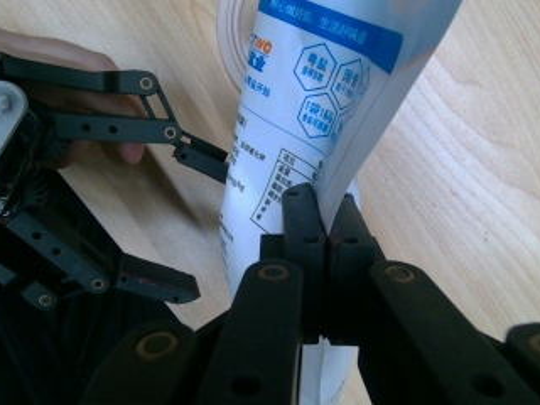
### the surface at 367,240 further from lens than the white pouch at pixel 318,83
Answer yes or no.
No.

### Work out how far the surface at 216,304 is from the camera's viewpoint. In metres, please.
About 0.265 m.

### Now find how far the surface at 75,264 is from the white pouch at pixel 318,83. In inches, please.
About 5.1 in.

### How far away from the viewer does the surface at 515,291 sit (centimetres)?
About 26.4 cm.

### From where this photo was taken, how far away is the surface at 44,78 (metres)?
About 0.142 m.

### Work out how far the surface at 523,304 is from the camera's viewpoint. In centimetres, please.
About 26.6 cm.

